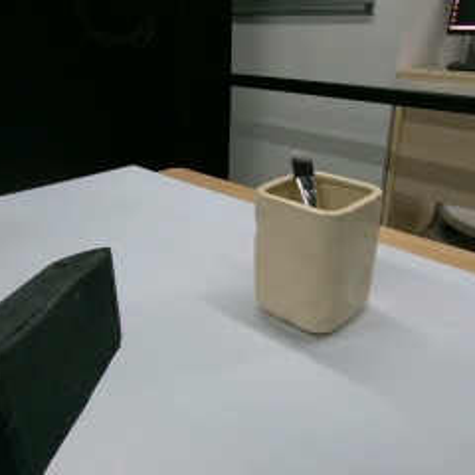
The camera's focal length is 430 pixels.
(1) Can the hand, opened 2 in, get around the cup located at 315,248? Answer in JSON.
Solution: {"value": false}
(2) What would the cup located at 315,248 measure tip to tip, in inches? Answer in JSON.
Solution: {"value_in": 5.3}
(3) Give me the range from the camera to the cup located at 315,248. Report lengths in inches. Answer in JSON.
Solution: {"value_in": 11.8}
